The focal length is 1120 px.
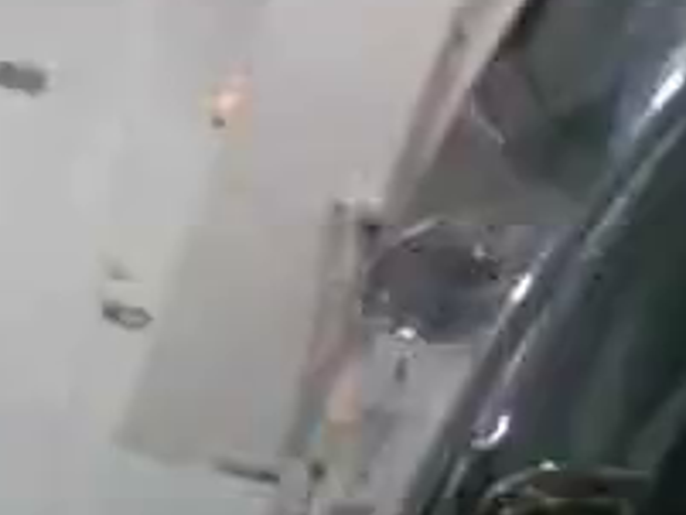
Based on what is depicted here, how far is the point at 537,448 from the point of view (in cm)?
20.6

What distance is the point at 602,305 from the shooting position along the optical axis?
0.204 metres

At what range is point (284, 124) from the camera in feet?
4.828

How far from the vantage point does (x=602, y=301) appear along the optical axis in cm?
20.3

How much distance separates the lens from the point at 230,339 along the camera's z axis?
1455 millimetres

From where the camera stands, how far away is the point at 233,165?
144.3cm

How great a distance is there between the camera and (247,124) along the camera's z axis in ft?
4.761

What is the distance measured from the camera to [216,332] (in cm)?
144.8

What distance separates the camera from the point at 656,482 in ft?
0.688
